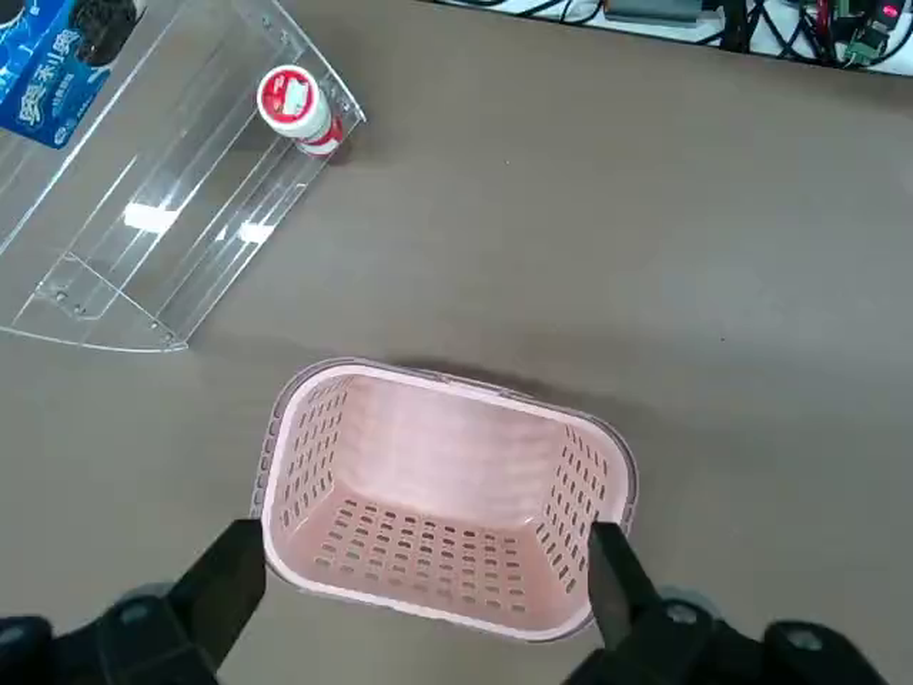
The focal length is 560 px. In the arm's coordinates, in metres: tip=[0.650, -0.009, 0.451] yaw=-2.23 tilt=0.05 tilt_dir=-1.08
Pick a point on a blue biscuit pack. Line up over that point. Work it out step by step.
Blue biscuit pack: pixel (62, 46)
Spot straight below the gripper: (446, 386)
Error right in the picture ≈ -0.235 m
Error up in the picture ≈ 0.224 m
Picture right, in the arm's axes = (cos(yaw), sin(yaw)) = (cos(-2.23), sin(-2.23)) = (-0.612, -0.790)
Picture up, in the arm's axes = (-sin(yaw), cos(yaw)) = (0.790, -0.612)
Move = error right × picture right + error up × picture up = -0.235 × (-0.612, -0.790) + 0.224 × (0.790, -0.612) = (0.321, 0.049) m
Target = tip + move = (0.650, -0.009) + (0.321, 0.049) = (0.971, 0.040) m
Distance to move = √(0.321² + 0.049²) = 0.325 m
Lined up before moving (within 0.02 m)? 0.325 ≥ 0.02, so no
